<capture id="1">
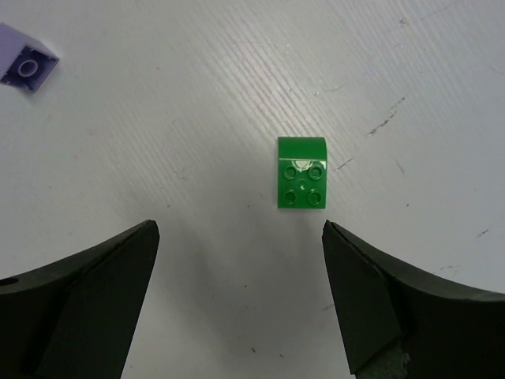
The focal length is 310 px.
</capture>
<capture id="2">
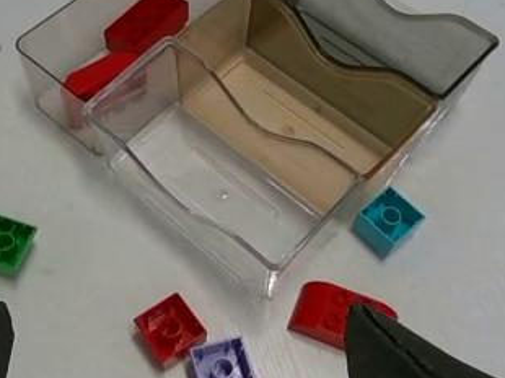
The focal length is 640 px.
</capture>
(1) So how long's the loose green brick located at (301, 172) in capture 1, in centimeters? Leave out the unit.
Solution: 4.7
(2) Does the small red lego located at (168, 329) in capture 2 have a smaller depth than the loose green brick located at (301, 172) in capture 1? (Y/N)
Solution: N
